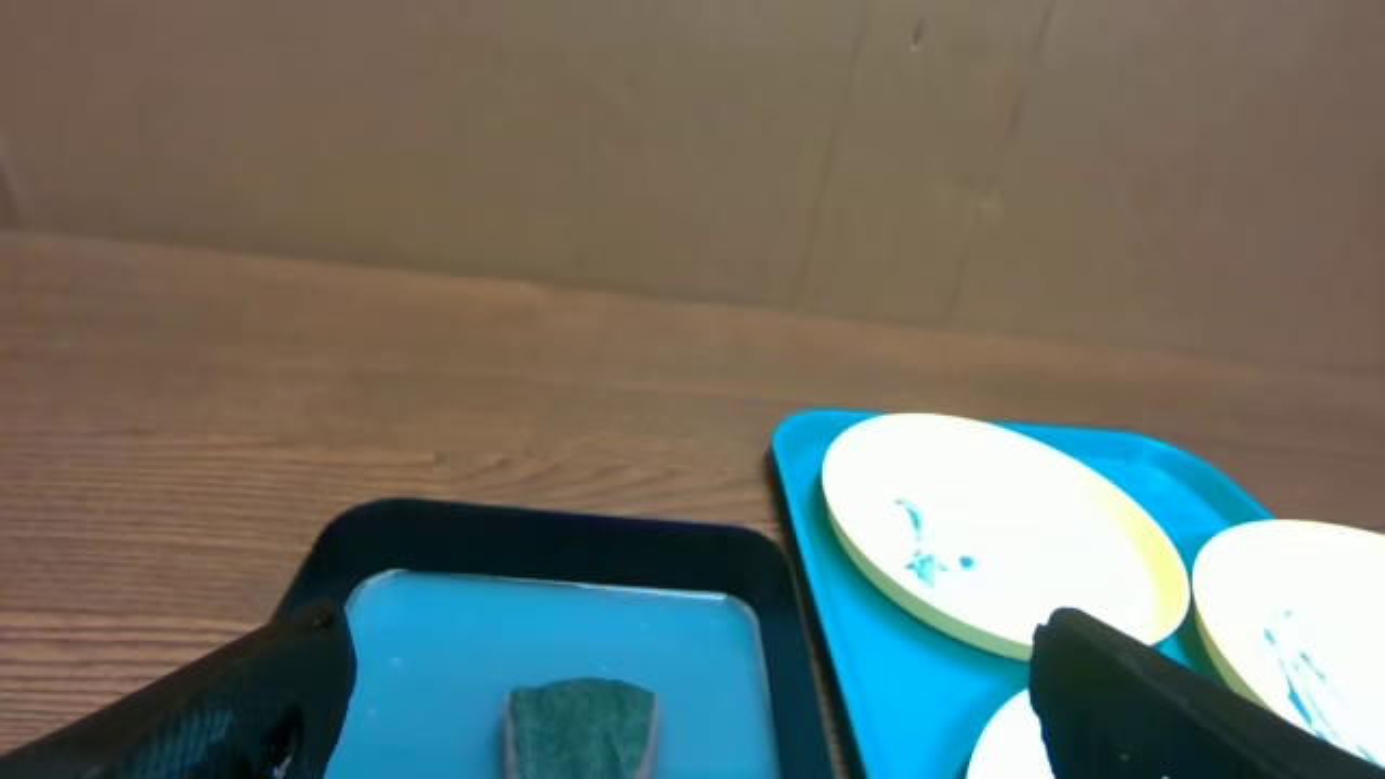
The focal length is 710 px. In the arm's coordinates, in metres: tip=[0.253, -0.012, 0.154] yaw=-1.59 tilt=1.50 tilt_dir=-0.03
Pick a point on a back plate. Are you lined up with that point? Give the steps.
Back plate: pixel (996, 531)
Going straight down, the gripper lands: below the picture
Error right in the picture ≈ 0.193 m
Error up in the picture ≈ 0.230 m
Picture right, in the arm's axes = (cos(yaw), sin(yaw)) = (cos(-1.59), sin(-1.59)) = (-0.019, -1.000)
Picture up, in the arm's axes = (-sin(yaw), cos(yaw)) = (1.000, -0.019)
Move = error right · picture right + error up · picture up = 0.193 · (-0.019, -1.000) + 0.230 · (1.000, -0.019) = (0.226, -0.197) m
Goal = tip + move = (0.253, -0.012) + (0.226, -0.197) = (0.479, -0.209) m
Distance to move = √(0.226² + (-0.197)²) = 0.300 m
Lined up (within 0.02 m)? 0.300 ≥ 0.02, so no
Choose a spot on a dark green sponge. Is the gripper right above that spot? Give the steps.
Dark green sponge: pixel (578, 725)
Going straight down, the gripper lands: below the picture
Error right in the picture ≈ -0.017 m
Error up in the picture ≈ 0.080 m
Picture right, in the arm's axes = (cos(yaw), sin(yaw)) = (cos(-1.59), sin(-1.59)) = (-0.019, -1.000)
Picture up, in the arm's axes = (-sin(yaw), cos(yaw)) = (1.000, -0.019)
Move = error right · picture right + error up · picture up = -0.017 · (-0.019, -1.000) + 0.080 · (1.000, -0.019) = (0.080, 0.015) m
Goal = tip + move = (0.253, -0.012) + (0.080, 0.015) = (0.333, 0.003) m
Distance to move = √(0.080² + 0.015²) = 0.081 m
Lined up (within 0.02 m)? 0.081 ≥ 0.02, so no
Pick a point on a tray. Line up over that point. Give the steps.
Tray: pixel (812, 539)
Going straight down, the gripper lands: below the picture
Error right in the picture ≈ 0.087 m
Error up in the picture ≈ 0.212 m
Picture right, in the arm's axes = (cos(yaw), sin(yaw)) = (cos(-1.59), sin(-1.59)) = (-0.019, -1.000)
Picture up, in the arm's axes = (-sin(yaw), cos(yaw)) = (1.000, -0.019)
Move = error right · picture right + error up · picture up = 0.087 · (-0.019, -1.000) + 0.212 · (1.000, -0.019) = (0.210, -0.091) m
Goal = tip + move = (0.253, -0.012) + (0.210, -0.091) = (0.463, -0.103) m
Distance to move = √(0.210² + (-0.091)²) = 0.229 m
Lined up to begin with (within 0.02 m)? 0.229 ≥ 0.02, so no
